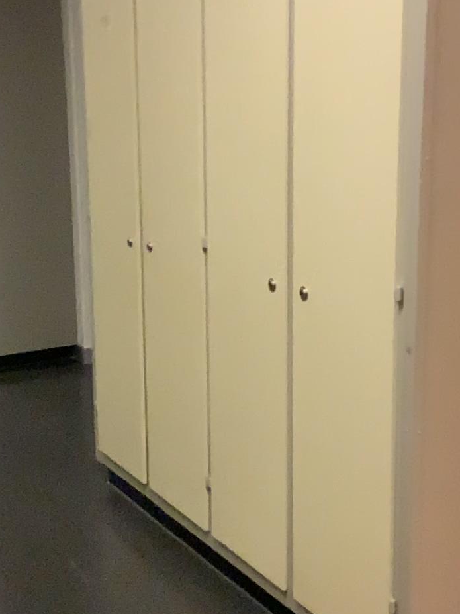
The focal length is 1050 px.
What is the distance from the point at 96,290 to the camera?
335cm

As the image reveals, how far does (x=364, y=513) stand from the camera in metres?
2.33

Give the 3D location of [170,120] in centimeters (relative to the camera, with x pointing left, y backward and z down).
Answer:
(16, -290, -51)

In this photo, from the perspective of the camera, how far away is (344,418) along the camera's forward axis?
2.34m

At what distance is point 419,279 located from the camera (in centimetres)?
211

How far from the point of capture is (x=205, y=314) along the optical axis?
2854mm

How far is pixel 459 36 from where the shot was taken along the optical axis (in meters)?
2.04

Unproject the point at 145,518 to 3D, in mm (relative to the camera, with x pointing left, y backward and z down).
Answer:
(275, -3444, 692)

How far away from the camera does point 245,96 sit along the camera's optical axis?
2540 mm

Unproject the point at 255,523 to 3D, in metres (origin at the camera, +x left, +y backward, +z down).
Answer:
(-0.07, -2.77, 0.57)

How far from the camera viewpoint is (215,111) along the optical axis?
268 centimetres

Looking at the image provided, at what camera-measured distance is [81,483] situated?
3.73m

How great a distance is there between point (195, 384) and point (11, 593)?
2.54 ft
